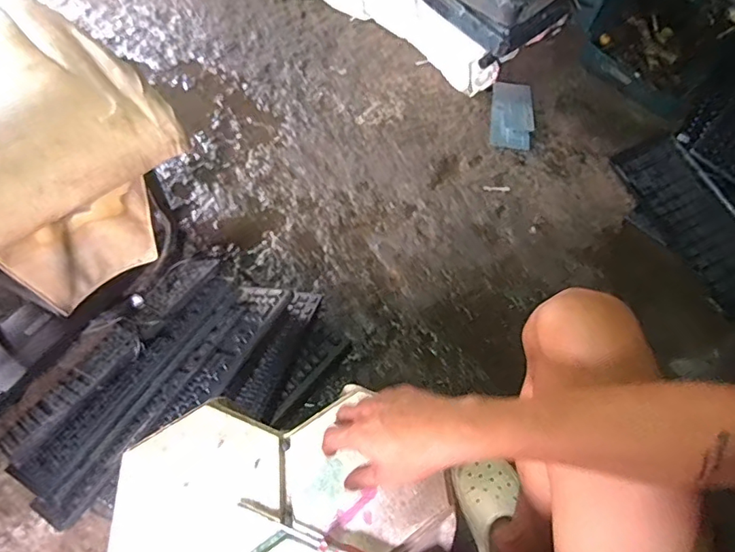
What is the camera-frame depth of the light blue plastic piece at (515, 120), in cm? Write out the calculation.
Opposite edges: (512, 83), (512, 150)
Physical span across the view ≈ 16.4 cm
Span in the image = 150 - 83 = 67 px
Focal length ≈ 520 px
Distance = focal length * physical span / span in the image = 520 * 16.4 / 67 = 127.3 cm
